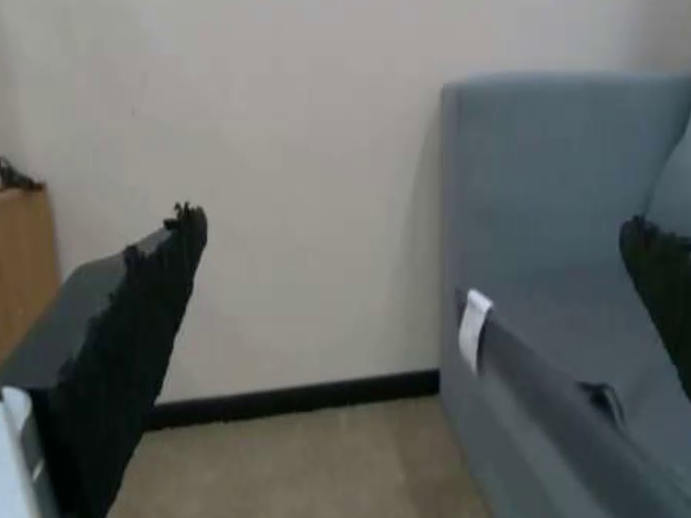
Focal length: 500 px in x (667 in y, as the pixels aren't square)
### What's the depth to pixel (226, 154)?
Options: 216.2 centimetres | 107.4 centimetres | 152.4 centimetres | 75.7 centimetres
107.4 centimetres

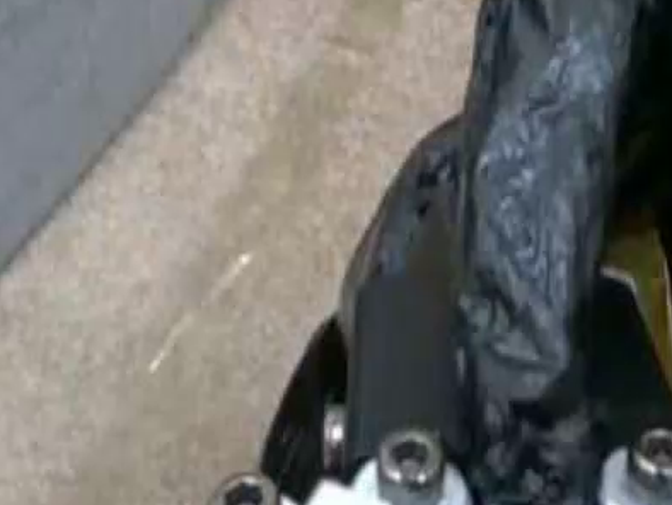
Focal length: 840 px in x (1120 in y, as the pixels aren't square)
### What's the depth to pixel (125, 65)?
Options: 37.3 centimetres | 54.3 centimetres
54.3 centimetres

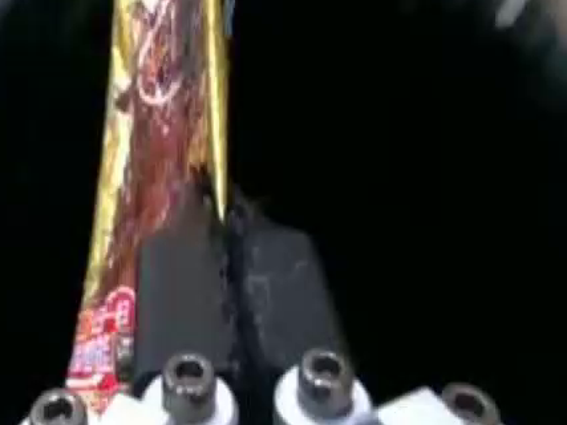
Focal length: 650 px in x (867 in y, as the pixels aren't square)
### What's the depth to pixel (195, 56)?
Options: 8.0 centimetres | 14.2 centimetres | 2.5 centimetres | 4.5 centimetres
14.2 centimetres

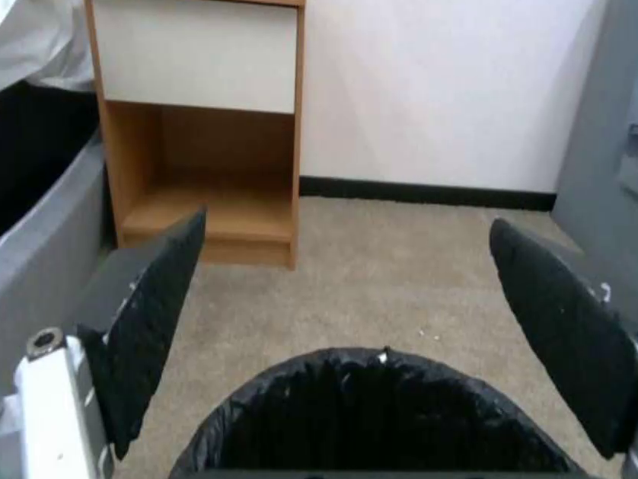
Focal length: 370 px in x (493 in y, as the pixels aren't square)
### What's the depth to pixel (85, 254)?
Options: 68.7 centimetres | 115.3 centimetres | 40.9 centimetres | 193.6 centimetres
68.7 centimetres

